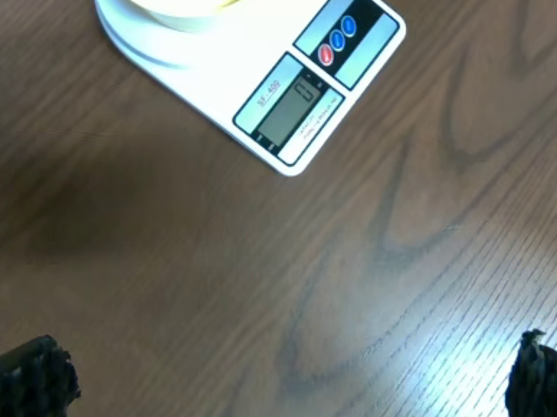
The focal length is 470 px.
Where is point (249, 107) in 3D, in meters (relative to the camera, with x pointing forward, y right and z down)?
(0.339, -0.020, -0.073)

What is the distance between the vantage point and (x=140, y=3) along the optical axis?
282mm

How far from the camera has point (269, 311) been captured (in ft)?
1.119

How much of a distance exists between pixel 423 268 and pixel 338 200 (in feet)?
0.266

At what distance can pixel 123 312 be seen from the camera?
34.0cm

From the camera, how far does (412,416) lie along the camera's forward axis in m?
0.332

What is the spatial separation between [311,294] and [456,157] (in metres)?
0.154

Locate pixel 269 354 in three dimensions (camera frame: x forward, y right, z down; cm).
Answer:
(33.7, -0.6, 10.5)

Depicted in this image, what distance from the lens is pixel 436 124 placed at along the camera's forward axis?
1.181 ft

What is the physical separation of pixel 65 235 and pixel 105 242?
0.098ft

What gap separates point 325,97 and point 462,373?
22.6cm

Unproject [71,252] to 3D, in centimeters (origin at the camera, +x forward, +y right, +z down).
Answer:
(34.6, -15.1, 3.2)

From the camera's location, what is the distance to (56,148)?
0.356m

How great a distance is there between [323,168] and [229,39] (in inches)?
4.58

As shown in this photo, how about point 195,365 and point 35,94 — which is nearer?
point 195,365

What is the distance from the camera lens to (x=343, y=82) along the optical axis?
34.7 cm

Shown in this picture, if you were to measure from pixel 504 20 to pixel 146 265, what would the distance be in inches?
13.49

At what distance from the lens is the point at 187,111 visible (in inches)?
14.16

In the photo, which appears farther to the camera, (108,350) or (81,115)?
(81,115)

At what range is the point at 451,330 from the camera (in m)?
0.340

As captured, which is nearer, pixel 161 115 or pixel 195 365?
pixel 195 365
